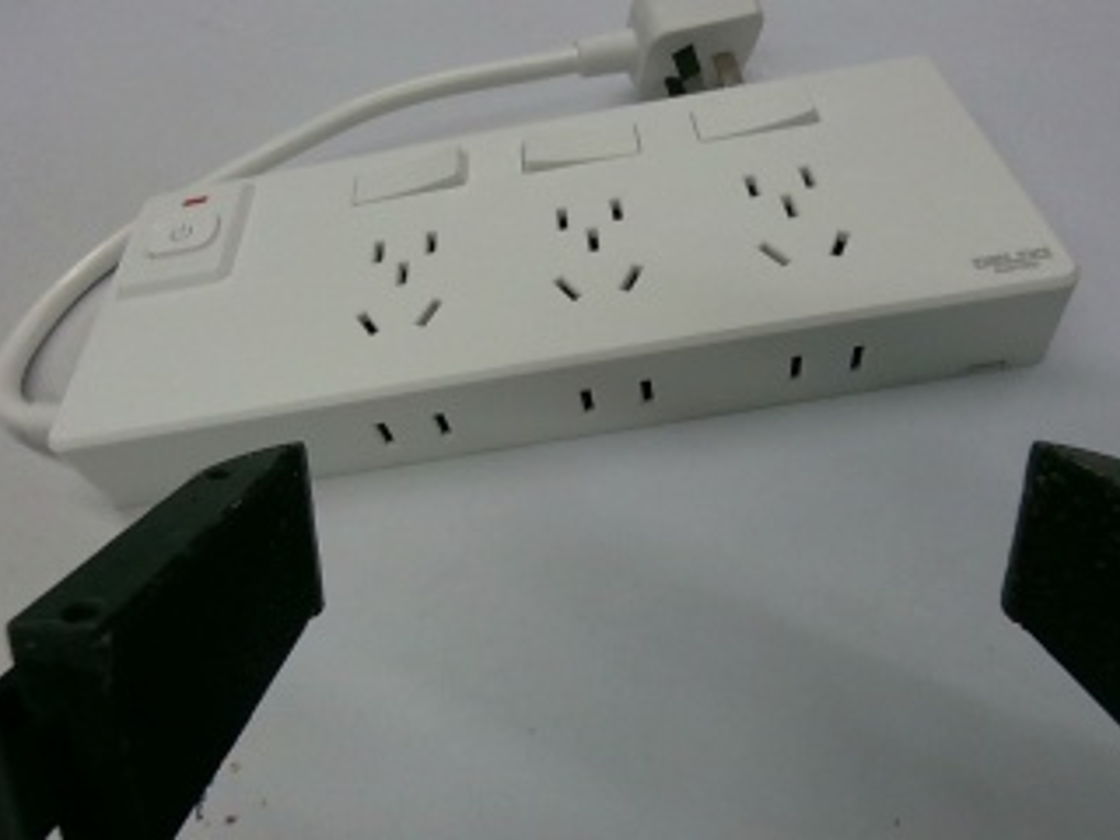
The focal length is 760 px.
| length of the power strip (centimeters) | 20.9 |
